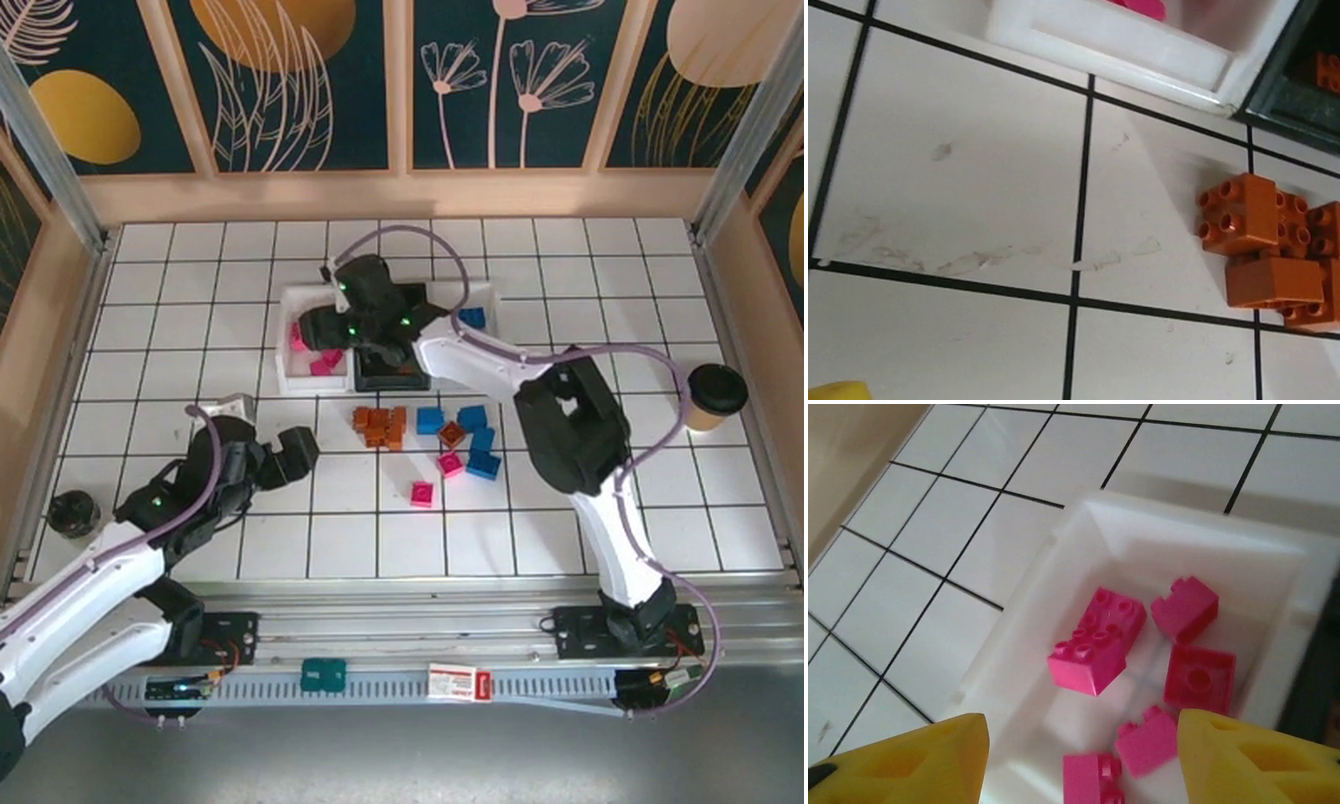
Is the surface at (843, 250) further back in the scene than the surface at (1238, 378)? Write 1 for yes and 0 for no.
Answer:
0
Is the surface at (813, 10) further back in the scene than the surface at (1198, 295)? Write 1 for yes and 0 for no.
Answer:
0
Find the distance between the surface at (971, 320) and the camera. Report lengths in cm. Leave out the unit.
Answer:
18.5
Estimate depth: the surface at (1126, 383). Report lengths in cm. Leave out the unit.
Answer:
20.2
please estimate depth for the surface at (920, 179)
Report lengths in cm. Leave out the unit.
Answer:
19.4
